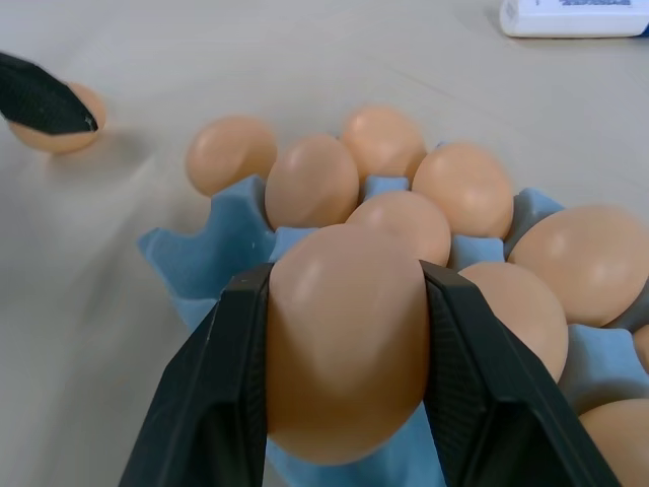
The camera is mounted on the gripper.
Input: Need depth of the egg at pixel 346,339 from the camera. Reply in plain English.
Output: The camera is 7.2 cm from the egg at pixel 346,339.
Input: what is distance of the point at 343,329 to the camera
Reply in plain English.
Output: Close to 7.3 cm.
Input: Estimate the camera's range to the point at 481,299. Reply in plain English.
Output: That's 7.2 cm.
